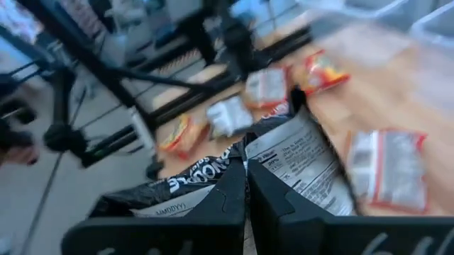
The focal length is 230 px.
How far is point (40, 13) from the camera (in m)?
0.45
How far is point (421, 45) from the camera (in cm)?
53.1
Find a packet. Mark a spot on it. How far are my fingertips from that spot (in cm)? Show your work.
Where the fingertips would meet: pixel (248, 167), depth ~ 10.9 cm
Packet: pixel (385, 166), depth ~ 35.1 cm
Forward = object depth - fingertip depth = 35.1 - 10.9 = 24.2 cm
Right of the fingertips ~ 23.6 cm
Down from the fingertips ~ 4.0 cm
Straight-line distance = sqrt(forward**2 + right**2 + down**2) = sqrt(24.2**2 + 23.6**2 + 4.0**2) = 34.0 cm
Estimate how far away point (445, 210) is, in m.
0.32
